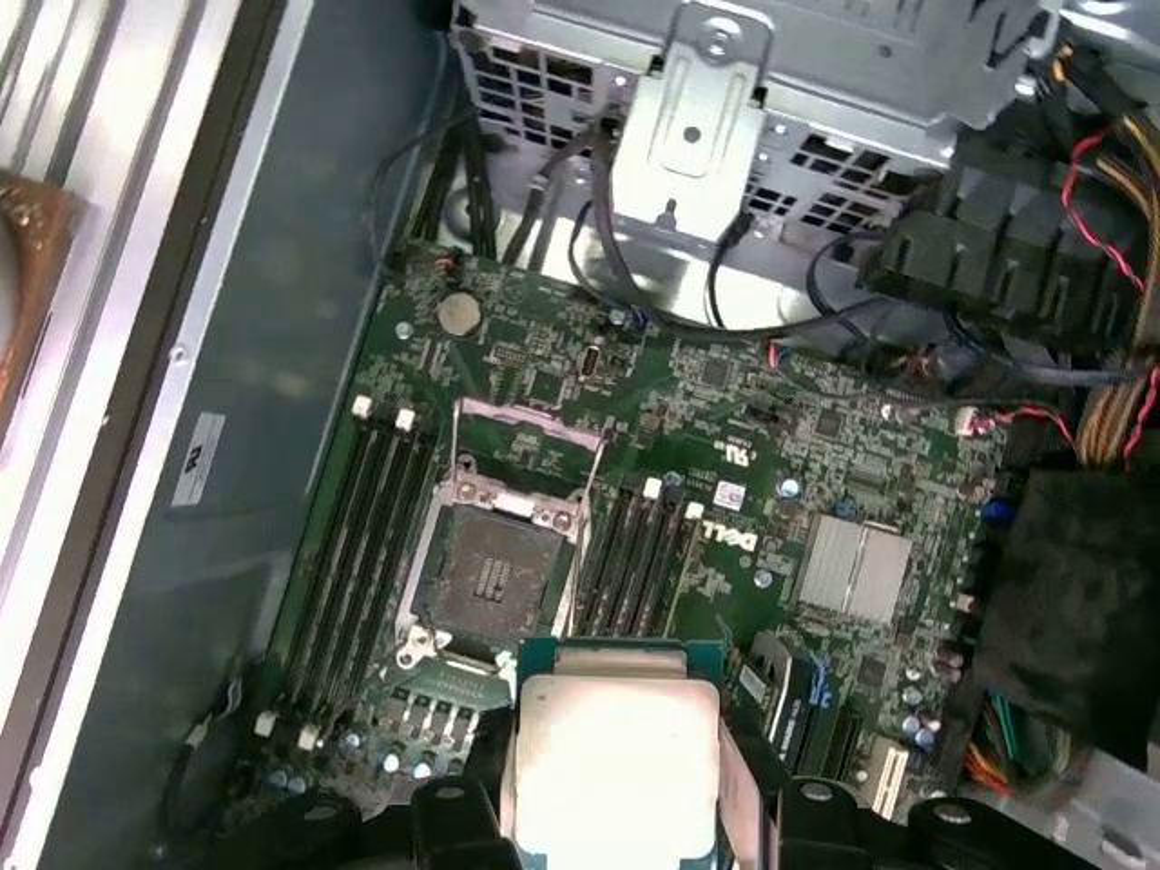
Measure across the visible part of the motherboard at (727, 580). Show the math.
Actual span ≈ 30.6 cm
Edges: (311, 518), (958, 615)
Span in pixels = √((958 - 311)² + (615 - 518)²) = 654 px
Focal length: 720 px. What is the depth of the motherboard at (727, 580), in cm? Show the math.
Depth = focal length × actual span / span in pixels = 720 × 30.6 / 654 = 33.7 cm
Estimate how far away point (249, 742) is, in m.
0.330
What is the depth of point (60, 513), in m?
0.354
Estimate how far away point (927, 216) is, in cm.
26.5
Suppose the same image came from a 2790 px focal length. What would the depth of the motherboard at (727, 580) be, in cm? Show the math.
Depth = focal length × actual span / span in pixels = 2790 × 30.6 / 654 = 130.5 cm
